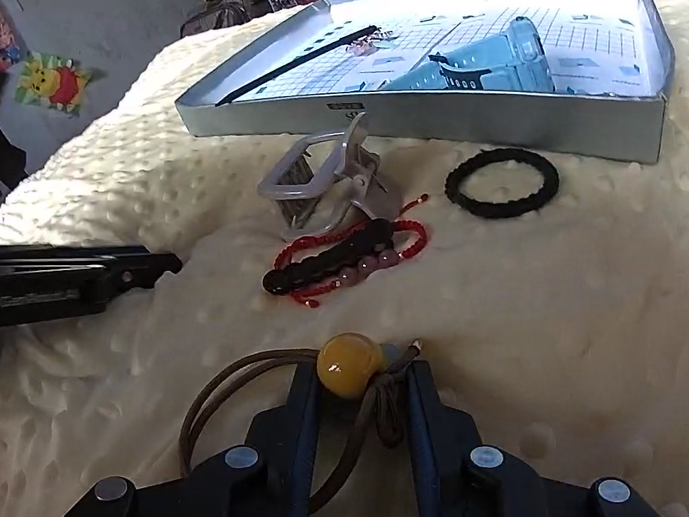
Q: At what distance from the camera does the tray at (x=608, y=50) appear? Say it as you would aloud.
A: nine inches
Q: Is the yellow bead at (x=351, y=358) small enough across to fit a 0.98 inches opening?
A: yes
